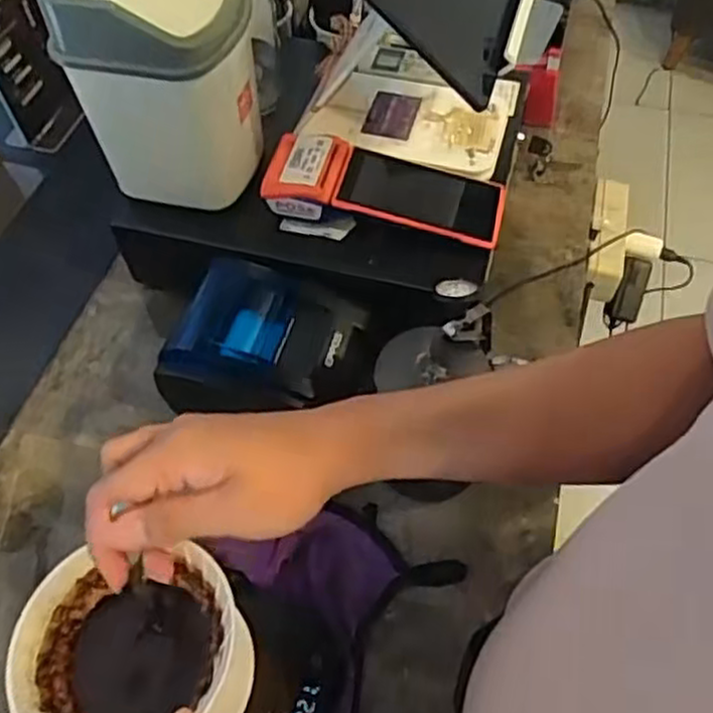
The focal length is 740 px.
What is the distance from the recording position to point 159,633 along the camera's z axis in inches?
16.91

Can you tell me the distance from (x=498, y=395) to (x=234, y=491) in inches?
6.32

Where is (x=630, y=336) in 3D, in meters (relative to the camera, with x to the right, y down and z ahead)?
(0.170, -0.014, 0.455)

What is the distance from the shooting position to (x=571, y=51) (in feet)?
3.159

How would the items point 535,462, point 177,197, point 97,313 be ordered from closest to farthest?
point 535,462 < point 177,197 < point 97,313

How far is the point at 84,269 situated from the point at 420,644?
0.501 m

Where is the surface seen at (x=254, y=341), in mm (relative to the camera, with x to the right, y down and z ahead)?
(-92, -16, 679)

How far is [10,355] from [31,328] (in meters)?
0.036

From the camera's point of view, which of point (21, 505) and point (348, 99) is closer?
point (21, 505)

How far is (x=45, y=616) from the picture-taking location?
42.3cm

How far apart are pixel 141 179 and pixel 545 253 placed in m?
0.419

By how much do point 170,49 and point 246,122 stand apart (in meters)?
0.122

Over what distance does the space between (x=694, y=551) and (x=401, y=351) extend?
33.6 centimetres

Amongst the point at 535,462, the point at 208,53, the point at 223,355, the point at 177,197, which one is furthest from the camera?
the point at 177,197

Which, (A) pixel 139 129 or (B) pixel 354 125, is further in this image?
(B) pixel 354 125

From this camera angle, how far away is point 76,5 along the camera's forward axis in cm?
52.8

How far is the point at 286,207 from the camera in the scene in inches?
26.20

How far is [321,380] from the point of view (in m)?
0.634

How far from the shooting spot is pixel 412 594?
0.610 metres

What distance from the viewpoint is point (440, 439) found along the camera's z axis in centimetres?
42.6

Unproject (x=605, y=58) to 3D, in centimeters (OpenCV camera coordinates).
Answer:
(33.7, -40.3, 95.4)

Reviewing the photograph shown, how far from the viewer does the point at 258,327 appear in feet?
2.226

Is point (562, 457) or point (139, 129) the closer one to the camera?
point (562, 457)
